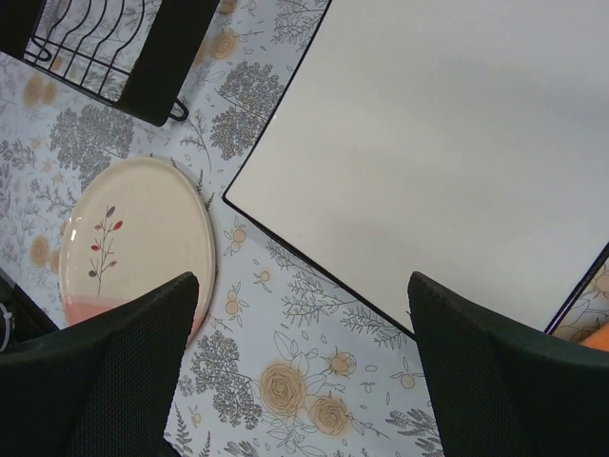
What's the camera depth reading for the plate at [138, 230] in millimeters?
=> 364 mm.
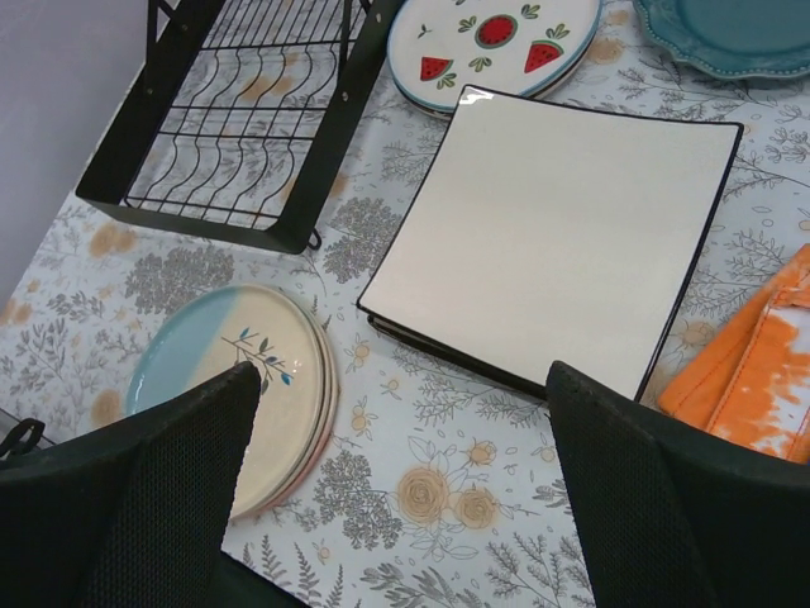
What's the camera depth reading for the blue-and-cream plate at [232, 326] in millimeters?
=> 465 mm.
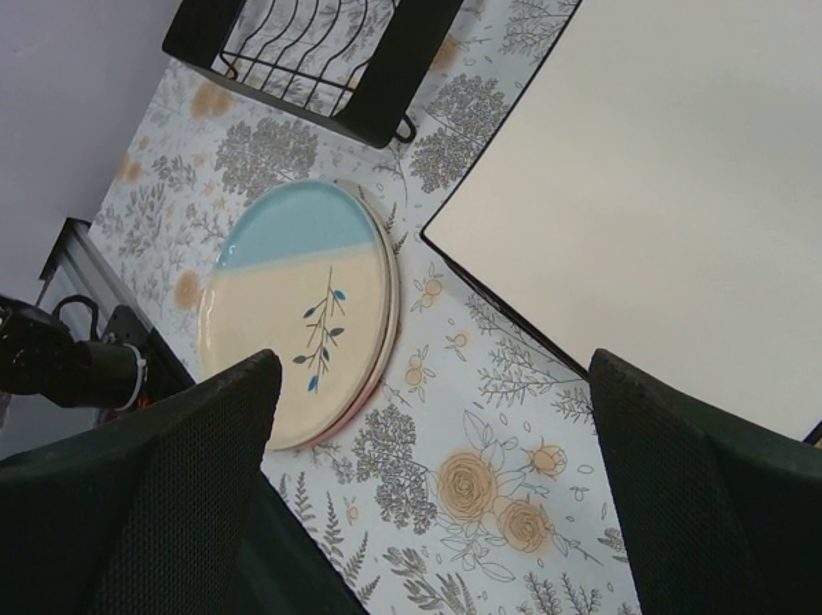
What's the camera depth reading for the plate at [297, 286] in millimeters?
=> 414 mm.
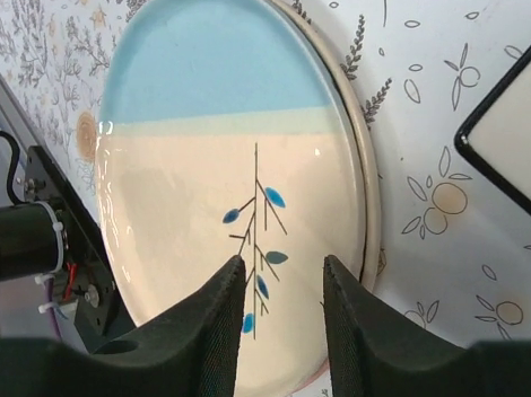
What's the camera depth reading for the plate at [227, 156] in millimeters?
=> 208 mm.
